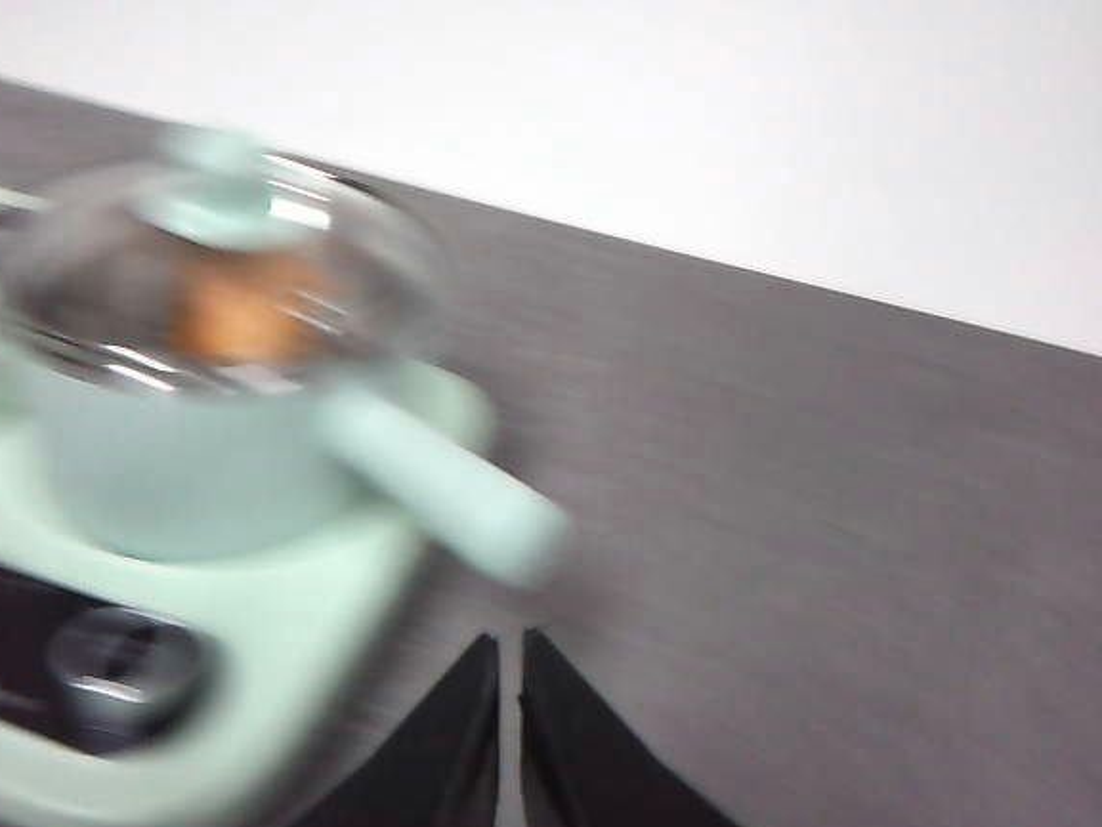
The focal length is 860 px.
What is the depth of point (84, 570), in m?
0.307
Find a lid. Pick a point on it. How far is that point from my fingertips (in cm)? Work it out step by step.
Where the fingertips would meet: at (512, 662), depth: about 12.3 cm
Lid: at (226, 266), depth: about 30.9 cm
Forward = object depth - fingertip depth = 30.9 - 12.3 = 18.6 cm
Right of the fingertips: about -10.1 cm
Down from the fingertips: about -9.7 cm
Total distance = sqrt(forward^2 + right^2 + down^2) = sqrt(18.6^2 + (-10.1)^2 + (-9.7)^2) = 23.3 cm
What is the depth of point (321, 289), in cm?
31.9
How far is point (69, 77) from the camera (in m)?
0.764
